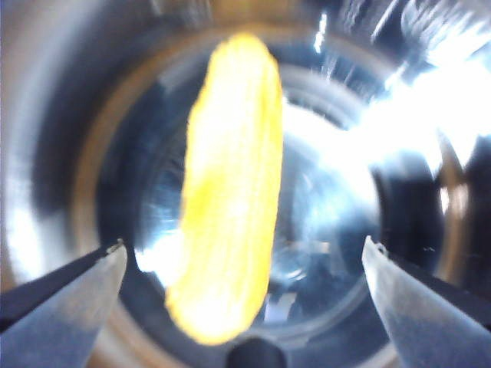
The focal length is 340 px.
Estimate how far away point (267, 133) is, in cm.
16.6
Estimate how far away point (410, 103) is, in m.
0.221
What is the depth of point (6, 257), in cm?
14.2
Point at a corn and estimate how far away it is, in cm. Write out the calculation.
Position in the image: (228, 180)
Opposite edges: (183, 183), (278, 195)
Span in the image = sqrt((278 - 183)**2 + (195 - 183)**2) = 96 px
True span ~ 4.8 cm
Depth = focal length * true span / span in the image = 340 * 4.8 / 96 = 17.0 cm
